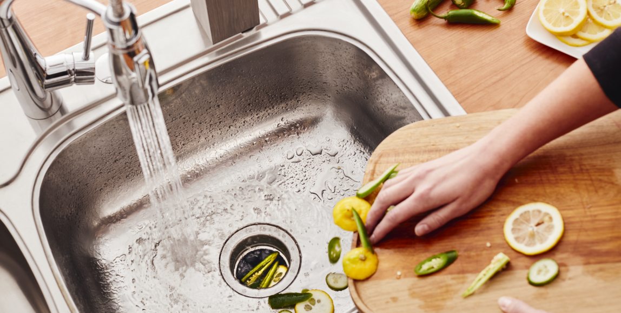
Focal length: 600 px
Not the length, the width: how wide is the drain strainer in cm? 11.5
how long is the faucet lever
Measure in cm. 5.1
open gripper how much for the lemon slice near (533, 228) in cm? 6.4
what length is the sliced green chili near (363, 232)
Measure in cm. 5.3
